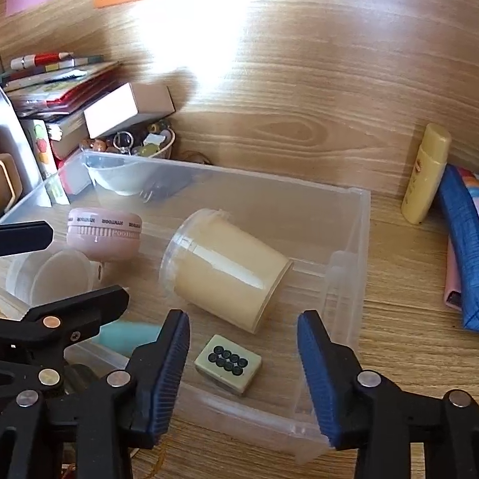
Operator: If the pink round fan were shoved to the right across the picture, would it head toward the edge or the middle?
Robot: The middle.
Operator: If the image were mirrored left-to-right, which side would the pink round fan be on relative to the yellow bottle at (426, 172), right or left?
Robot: Right.
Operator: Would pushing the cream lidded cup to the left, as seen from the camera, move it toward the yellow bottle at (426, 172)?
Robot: No.
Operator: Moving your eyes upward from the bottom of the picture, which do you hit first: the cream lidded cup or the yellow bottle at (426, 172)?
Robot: The cream lidded cup.
